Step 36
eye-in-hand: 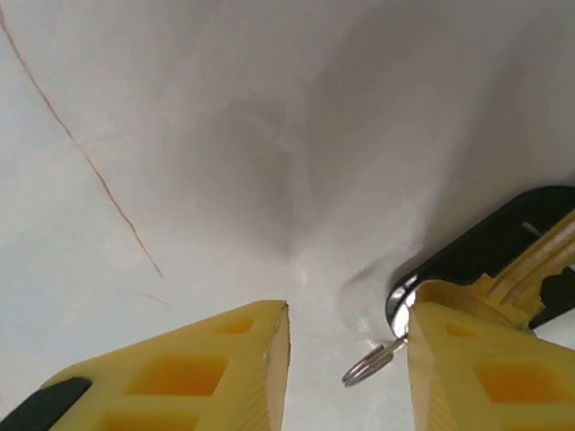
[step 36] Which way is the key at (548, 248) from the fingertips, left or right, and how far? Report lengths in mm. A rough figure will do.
32 to the right
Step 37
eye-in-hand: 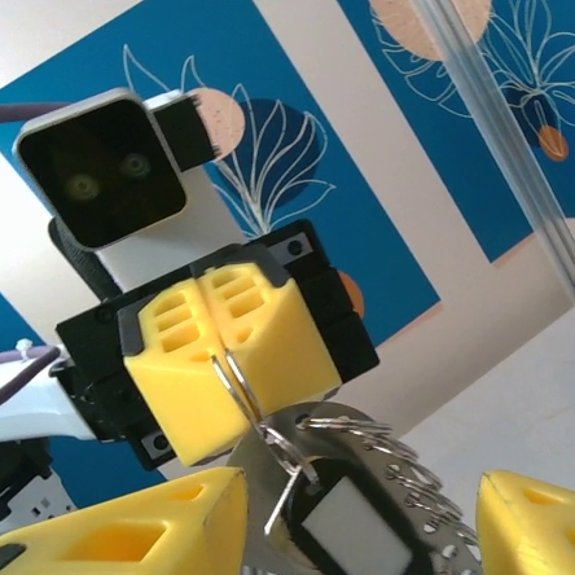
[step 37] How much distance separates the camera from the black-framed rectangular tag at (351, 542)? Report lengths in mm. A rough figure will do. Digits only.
108
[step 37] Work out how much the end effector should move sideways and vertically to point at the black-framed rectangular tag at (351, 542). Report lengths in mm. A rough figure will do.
2 to the left; 20 down
